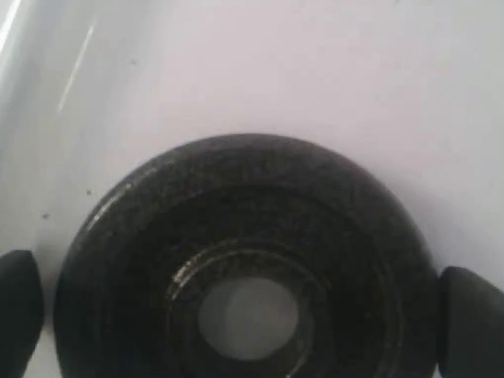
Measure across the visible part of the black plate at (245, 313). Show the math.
True span ≈ 7.8 cm
Edges: (58, 292), (436, 292)
Span in the image = 436 − 58 = 378 px
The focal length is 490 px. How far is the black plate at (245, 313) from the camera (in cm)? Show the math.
Depth = focal length × true span / span in the image = 490 × 7.8 / 378 = 10.1 cm
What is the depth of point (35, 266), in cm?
10.3
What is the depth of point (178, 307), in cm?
10.3
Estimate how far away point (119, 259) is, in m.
0.098
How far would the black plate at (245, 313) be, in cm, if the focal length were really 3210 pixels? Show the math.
Depth = focal length × true span / span in the image = 3210 × 7.8 / 378 = 66.2 cm
